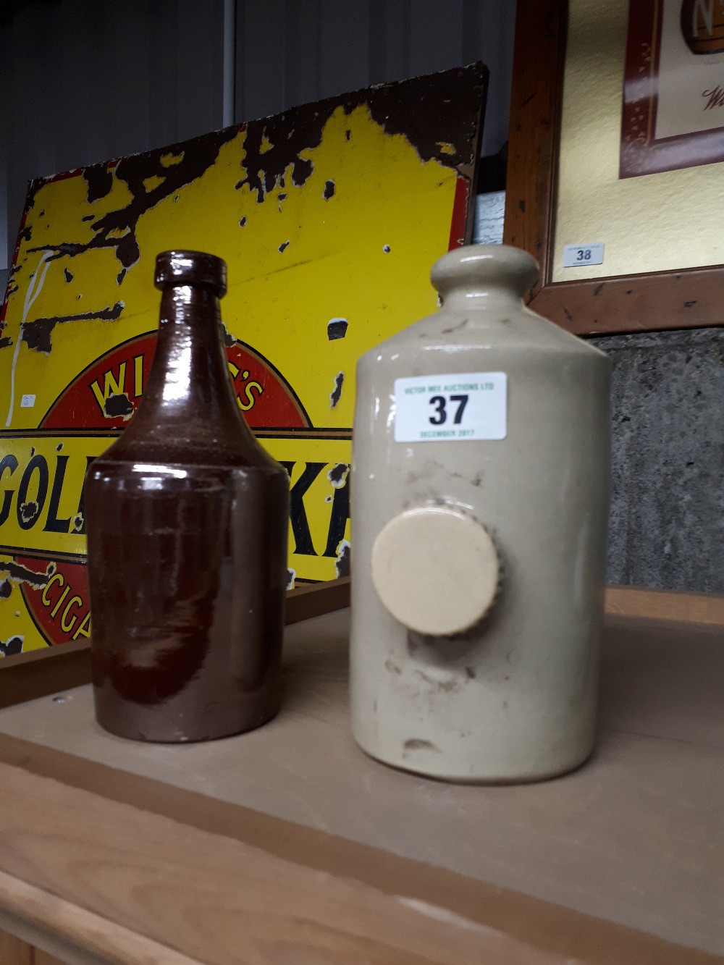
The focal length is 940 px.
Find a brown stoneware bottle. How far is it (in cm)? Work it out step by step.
Position in the image: (185, 541)
Edges: (185, 738), (190, 251)
Size in pixels = √((190 - 185)² + (738 - 251)²) = 487 px
Physical size ≈ 24.3 cm
Depth = focal length × physical size / size in pixels = 940 × 24.3 / 487 = 46.9 cm
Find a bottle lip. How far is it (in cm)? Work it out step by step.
Position in the image: (485, 269)
Edges: (431, 272), (538, 267)
Size in pixels = √((538 - 431)² + (272 - 267)²) = 107 px
Physical size ≈ 5.2 cm
Depth = focal length × physical size / size in pixels = 940 × 5.2 / 107 = 45.7 cm
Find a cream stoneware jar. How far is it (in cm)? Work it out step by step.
Position in the image: (478, 535)
Edges: (474, 778), (486, 245)
Size in pixels = √((486 - 474)² + (778 - 245)²) = 533 px
Physical size ≈ 24.4 cm
Depth = focal length × physical size / size in pixels = 940 × 24.4 / 533 = 43.0 cm
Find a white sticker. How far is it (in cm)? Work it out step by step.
Position in the image: (451, 407)
Edges: (395, 412), (506, 402)
Size in pixels = √((506 - 395)² + (412 - 402)²) = 111 px
Physical size ≈ 5.0 cm
Depth = focal length × physical size / size in pixels = 940 × 5.0 / 111 = 42.3 cm
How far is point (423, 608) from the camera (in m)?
0.42
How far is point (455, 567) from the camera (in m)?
0.41
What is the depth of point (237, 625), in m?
0.48
